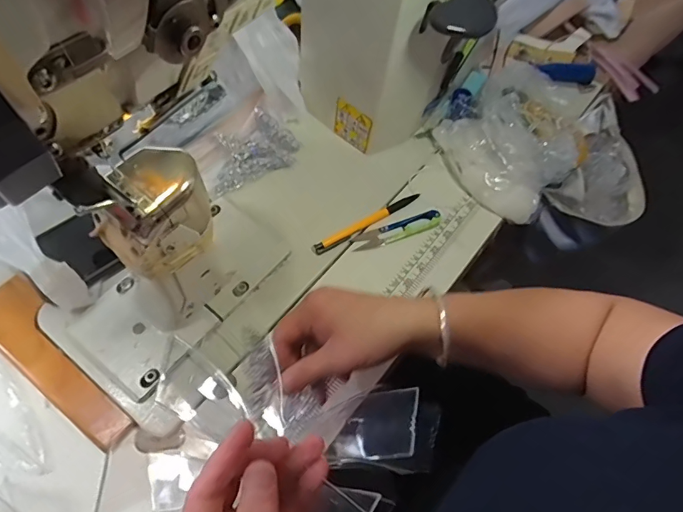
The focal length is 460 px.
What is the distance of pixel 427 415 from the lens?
0.419 m

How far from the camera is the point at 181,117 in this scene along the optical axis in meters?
0.584

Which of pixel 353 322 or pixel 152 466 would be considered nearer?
pixel 353 322

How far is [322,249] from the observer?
0.492m

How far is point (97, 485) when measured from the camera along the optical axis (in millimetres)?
385

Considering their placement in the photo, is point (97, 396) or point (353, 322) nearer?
point (353, 322)

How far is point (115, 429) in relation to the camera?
40.3 cm

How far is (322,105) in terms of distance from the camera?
53.5cm

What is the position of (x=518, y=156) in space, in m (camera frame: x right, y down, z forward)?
(0.187, -0.105, 0.475)

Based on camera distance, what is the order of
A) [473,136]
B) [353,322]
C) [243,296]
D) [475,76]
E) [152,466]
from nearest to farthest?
[353,322] < [152,466] < [243,296] < [473,136] < [475,76]

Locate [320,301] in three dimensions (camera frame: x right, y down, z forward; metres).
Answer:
(-0.016, 0.035, 0.345)

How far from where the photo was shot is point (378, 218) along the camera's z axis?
0.511 m

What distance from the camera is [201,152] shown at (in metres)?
0.537

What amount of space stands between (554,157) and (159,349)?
431 mm

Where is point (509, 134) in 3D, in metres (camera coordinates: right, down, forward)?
(0.174, -0.125, 0.466)

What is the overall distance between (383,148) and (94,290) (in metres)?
0.352

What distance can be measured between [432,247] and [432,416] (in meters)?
0.175

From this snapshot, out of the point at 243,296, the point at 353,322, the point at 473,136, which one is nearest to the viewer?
the point at 353,322

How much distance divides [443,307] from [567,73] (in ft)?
1.518

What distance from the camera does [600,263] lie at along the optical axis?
4.927 ft

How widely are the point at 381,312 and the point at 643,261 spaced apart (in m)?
1.574

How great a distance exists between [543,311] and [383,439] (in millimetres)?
176

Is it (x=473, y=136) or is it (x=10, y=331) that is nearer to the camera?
(x=10, y=331)
